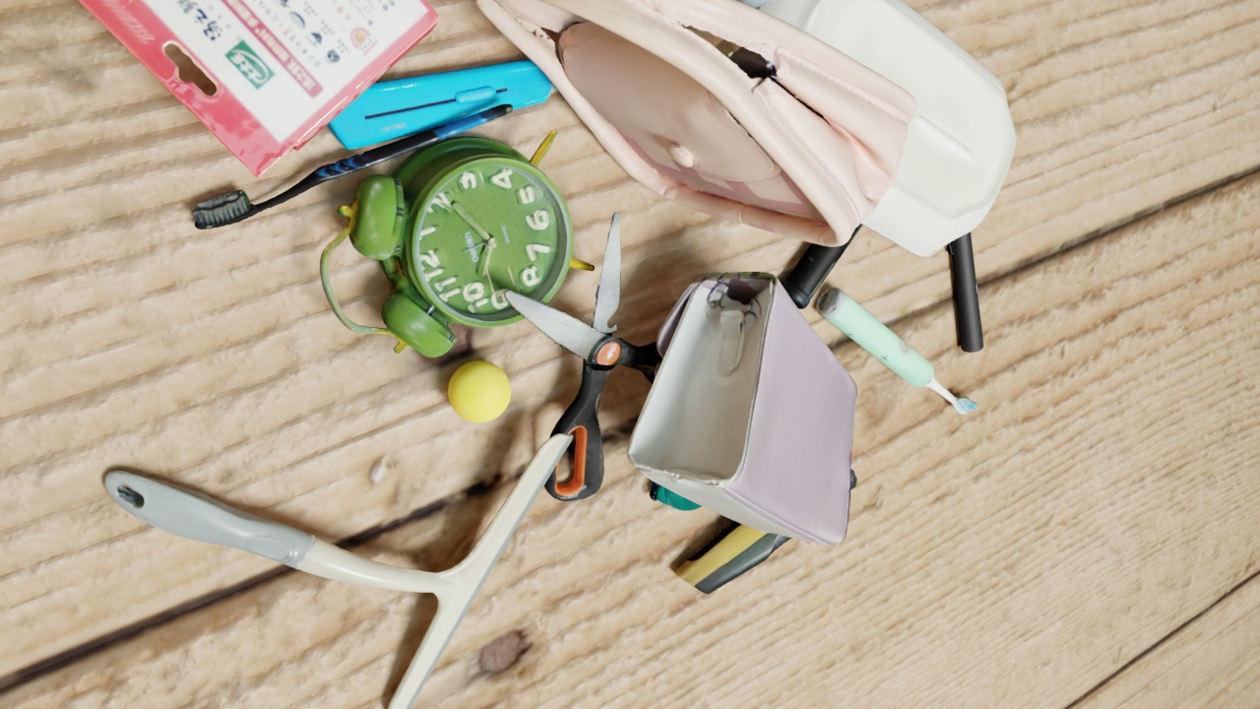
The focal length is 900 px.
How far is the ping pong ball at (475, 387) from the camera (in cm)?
58.5
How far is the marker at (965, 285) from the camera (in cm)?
79.9
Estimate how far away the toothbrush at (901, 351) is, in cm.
78.2
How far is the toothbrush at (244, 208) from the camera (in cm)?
50.9
